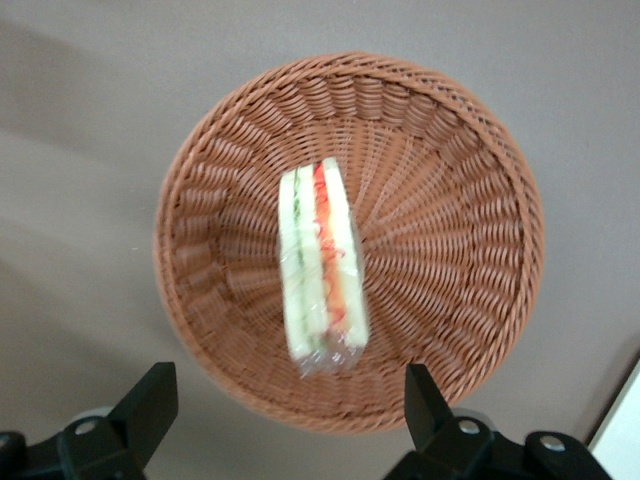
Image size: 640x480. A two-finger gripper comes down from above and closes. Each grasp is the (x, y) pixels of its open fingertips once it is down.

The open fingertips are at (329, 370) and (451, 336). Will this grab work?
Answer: No

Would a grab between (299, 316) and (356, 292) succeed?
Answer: No

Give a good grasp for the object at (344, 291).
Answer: [[278, 321], [378, 287]]

